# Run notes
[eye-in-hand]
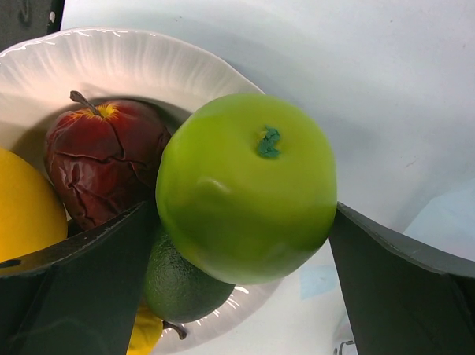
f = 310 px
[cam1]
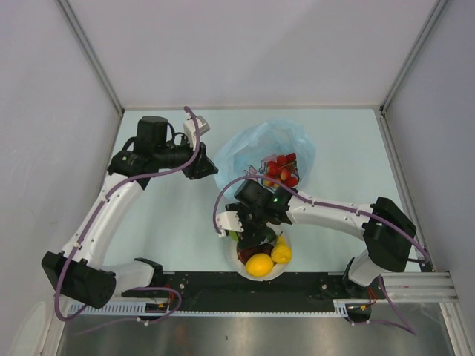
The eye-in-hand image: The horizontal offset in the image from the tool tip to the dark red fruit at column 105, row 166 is 5.6 cm to the left.
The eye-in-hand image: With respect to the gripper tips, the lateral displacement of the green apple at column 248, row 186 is 0.3 cm to the right.
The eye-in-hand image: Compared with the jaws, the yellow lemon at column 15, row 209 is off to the left.
